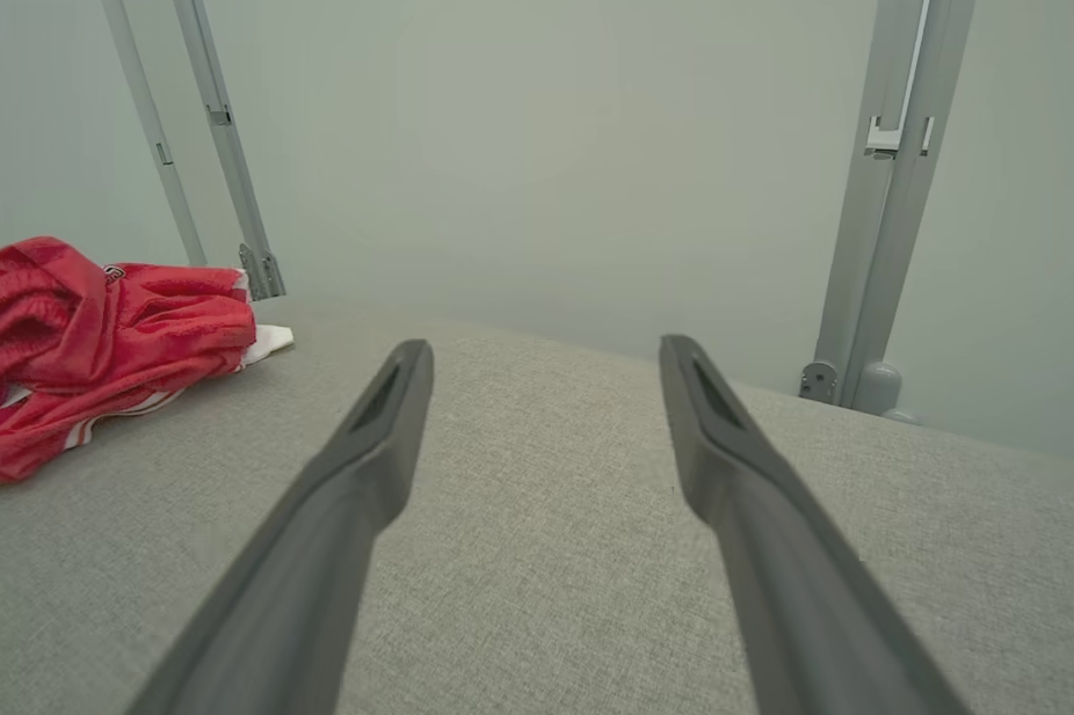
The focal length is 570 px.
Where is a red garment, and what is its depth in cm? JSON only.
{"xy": [53, 343], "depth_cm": 35.2}
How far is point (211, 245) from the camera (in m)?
1.023
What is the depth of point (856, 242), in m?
0.574
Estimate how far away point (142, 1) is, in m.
0.849
